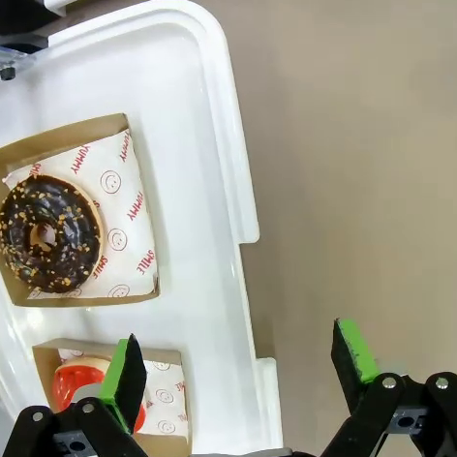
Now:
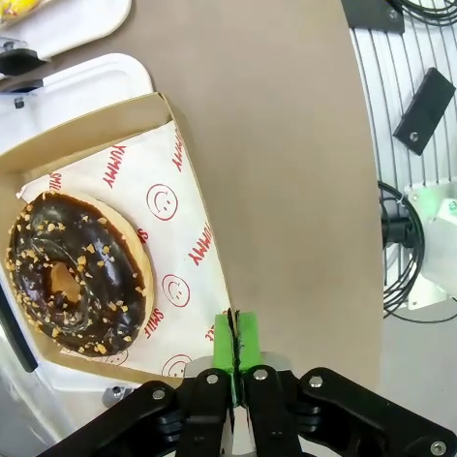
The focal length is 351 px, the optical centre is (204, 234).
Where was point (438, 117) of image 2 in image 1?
out of view
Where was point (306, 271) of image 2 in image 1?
[417, 346]
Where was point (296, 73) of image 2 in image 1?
[435, 63]
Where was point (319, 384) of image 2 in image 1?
on the gripper
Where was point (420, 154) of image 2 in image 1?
out of view
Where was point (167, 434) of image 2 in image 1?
on the gripper
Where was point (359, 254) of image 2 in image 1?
out of view
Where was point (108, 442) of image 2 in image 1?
on the gripper
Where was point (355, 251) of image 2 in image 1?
out of view
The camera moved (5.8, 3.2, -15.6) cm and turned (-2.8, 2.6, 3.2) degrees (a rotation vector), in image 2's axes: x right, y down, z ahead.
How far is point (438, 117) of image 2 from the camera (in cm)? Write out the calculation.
In image 1: out of view, so can't triangulate
Depth ≈ 47.4 cm
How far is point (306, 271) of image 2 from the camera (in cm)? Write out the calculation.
In image 1: (417, 346)
Lens distortion: too large to triangulate
Depth ≈ 44.4 cm
